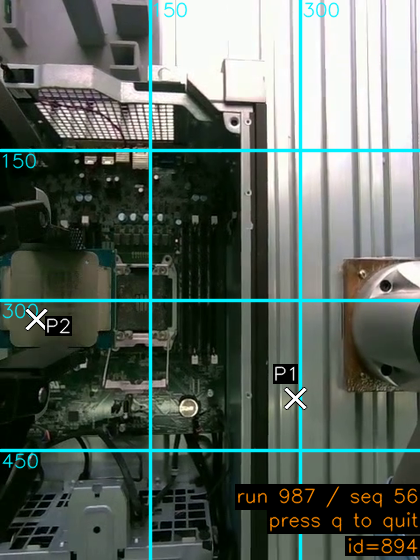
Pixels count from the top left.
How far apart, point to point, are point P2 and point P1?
around 34.1 cm
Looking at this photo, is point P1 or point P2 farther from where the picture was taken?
point P1
